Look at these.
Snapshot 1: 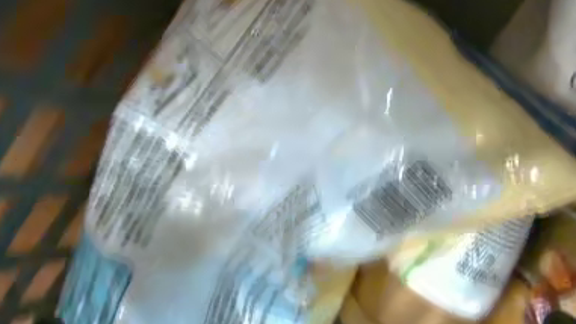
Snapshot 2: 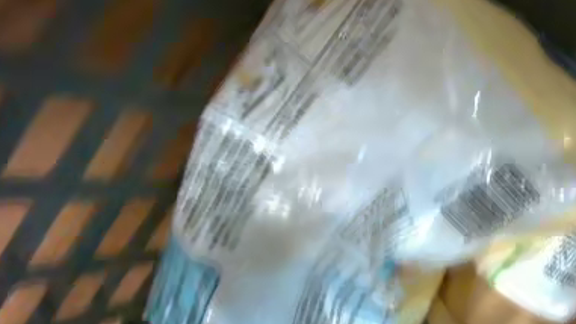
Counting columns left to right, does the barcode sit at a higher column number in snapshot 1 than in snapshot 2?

no

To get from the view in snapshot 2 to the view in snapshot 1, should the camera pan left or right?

right

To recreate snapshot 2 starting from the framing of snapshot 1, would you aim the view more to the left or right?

left

